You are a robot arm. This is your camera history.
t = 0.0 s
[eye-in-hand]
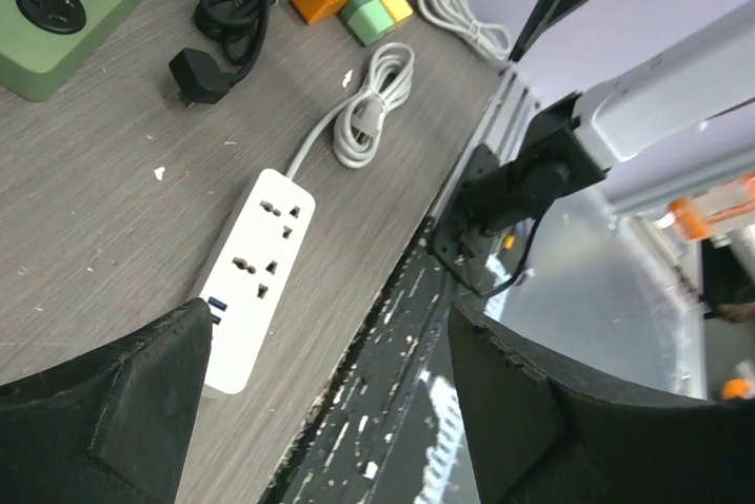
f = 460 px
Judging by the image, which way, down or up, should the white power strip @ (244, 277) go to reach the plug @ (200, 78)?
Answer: up
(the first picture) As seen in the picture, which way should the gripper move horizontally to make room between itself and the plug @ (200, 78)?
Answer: right
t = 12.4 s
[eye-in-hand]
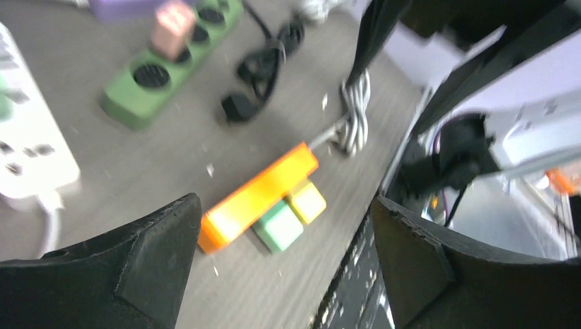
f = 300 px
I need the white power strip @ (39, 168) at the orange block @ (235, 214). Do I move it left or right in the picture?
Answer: right
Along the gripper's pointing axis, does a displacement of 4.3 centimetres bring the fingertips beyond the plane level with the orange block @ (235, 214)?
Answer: no
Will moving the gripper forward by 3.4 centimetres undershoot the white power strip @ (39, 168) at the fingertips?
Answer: yes
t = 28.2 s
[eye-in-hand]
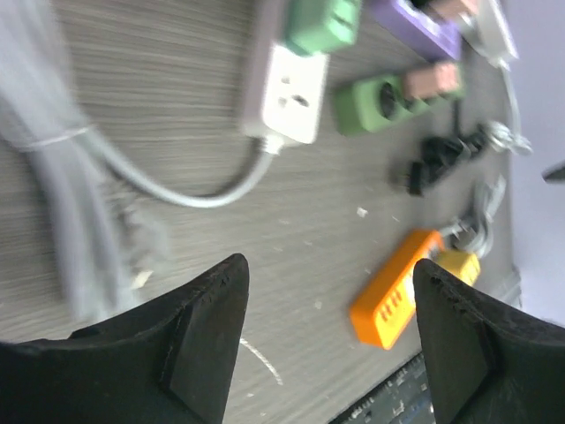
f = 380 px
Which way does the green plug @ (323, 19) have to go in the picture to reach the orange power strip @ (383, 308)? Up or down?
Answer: down
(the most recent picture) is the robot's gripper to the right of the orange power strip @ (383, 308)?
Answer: no
